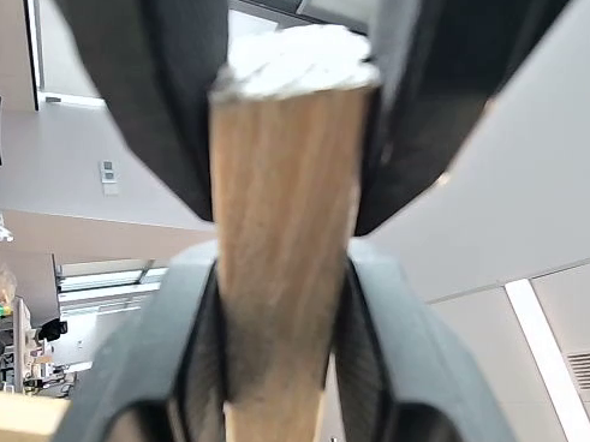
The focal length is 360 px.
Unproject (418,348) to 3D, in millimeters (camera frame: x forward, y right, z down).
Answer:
(61, 20, 21)

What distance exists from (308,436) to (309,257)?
49mm

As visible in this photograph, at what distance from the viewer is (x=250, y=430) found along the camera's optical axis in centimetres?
8.2

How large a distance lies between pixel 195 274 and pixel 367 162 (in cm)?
4.0

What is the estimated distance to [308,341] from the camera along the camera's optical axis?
0.244ft

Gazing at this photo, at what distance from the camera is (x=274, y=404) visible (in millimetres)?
80

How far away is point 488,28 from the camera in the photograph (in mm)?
38

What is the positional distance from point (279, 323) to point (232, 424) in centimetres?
3.1

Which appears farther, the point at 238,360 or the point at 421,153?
the point at 238,360

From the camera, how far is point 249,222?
0.06 meters

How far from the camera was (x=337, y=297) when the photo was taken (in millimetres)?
71

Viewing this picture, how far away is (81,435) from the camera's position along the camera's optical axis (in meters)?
0.05

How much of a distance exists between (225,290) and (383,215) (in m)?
0.03

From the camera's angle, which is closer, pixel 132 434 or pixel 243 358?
pixel 132 434

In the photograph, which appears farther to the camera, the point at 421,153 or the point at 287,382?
the point at 287,382

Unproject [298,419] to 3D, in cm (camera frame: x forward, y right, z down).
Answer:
(8.2, 0.1, 4.5)

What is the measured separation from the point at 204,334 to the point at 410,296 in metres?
0.04

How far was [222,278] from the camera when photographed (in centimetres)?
6.7

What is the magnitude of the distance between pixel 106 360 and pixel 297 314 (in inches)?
1.36

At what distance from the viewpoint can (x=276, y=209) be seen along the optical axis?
0.06 metres

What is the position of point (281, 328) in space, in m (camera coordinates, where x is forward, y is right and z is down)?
(0.073, -0.003, 0.022)
